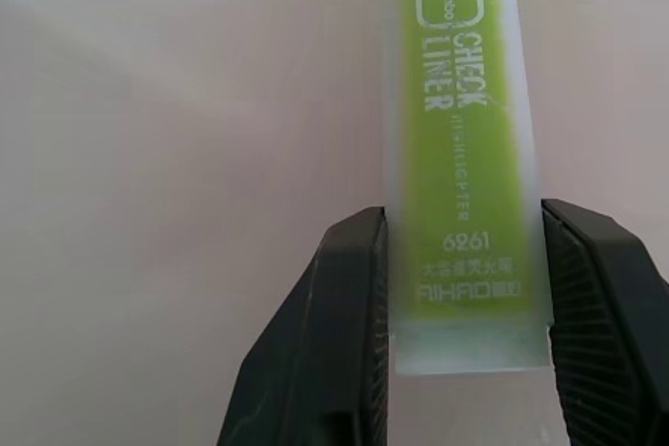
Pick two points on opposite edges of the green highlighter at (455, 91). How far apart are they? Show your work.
Physical size ≈ 2.2 cm
Endpoints: (389, 94), (527, 89)
Apparent size = √((527 - 389)² + (94 - 89)²) = 138 px
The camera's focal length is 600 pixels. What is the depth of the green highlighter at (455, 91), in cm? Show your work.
Distance = focal length × physical size / apparent size = 600 × 2.2 / 138 = 9.6 cm
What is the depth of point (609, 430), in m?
0.065
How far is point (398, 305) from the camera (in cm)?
8.4
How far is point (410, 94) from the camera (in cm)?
9.3
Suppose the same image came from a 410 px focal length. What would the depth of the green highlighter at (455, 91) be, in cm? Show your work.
Distance = focal length × physical size / apparent size = 410 × 2.2 / 138 = 6.5 cm
